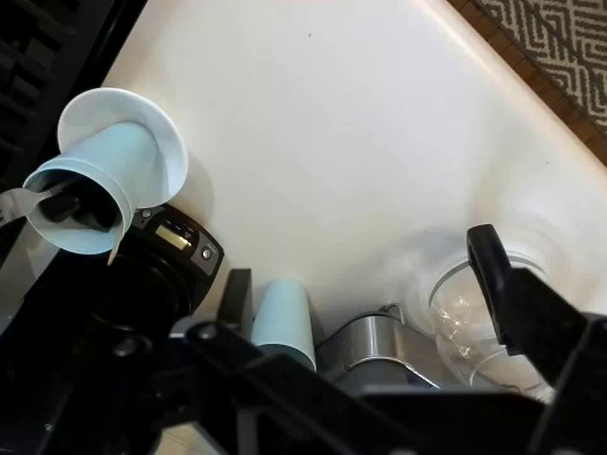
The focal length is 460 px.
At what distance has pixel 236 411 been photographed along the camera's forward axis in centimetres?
9.7

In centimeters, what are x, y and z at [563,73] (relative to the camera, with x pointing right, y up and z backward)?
(73.5, 43.6, -134.1)

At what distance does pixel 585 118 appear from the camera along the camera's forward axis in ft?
4.59

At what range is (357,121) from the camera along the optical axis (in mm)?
486

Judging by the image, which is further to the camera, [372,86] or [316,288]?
[316,288]

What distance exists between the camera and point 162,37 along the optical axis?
0.45 metres

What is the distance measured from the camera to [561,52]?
131.4cm

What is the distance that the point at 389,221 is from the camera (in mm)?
551

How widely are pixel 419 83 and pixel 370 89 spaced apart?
48 mm

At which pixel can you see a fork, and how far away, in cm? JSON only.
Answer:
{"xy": [2, 214], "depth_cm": 37.1}

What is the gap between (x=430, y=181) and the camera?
0.52 m

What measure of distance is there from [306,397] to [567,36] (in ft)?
4.96

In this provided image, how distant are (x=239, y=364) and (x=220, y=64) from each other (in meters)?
0.41

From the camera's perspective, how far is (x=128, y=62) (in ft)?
1.51

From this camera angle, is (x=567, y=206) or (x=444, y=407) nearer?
(x=444, y=407)

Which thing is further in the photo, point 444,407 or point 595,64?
point 595,64

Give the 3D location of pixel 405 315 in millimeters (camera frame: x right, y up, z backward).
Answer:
(136, -117, -625)

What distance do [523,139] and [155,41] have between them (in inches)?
15.11
